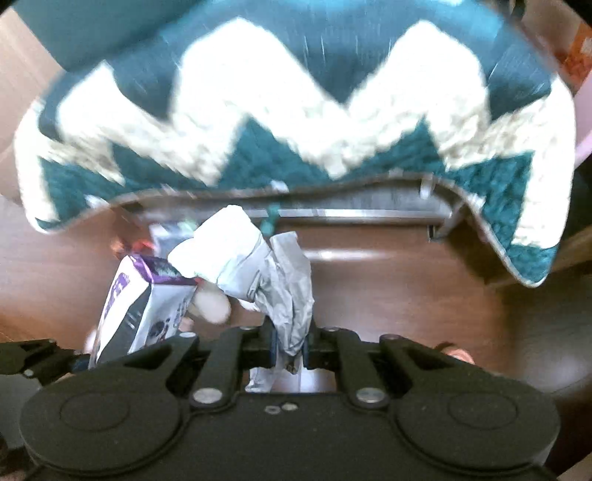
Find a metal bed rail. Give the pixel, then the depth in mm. column 352, row 212, 395 millimeters
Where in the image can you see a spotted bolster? I can't spot any spotted bolster.
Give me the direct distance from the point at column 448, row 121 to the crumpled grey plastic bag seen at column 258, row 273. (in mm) About 198 millimeters, straight-line.
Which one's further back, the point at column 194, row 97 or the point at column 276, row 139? The point at column 276, row 139 is the farther one.
